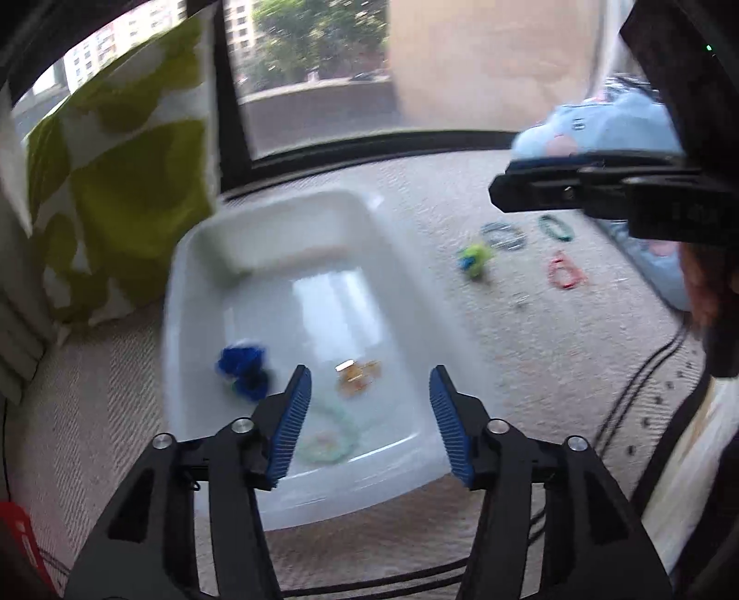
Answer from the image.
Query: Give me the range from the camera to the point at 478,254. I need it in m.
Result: ~0.295 m
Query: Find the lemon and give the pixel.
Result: The camera can't see the lemon from here.
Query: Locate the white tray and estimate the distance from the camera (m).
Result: 407,286, 0.228 m
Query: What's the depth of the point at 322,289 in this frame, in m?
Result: ~0.294 m
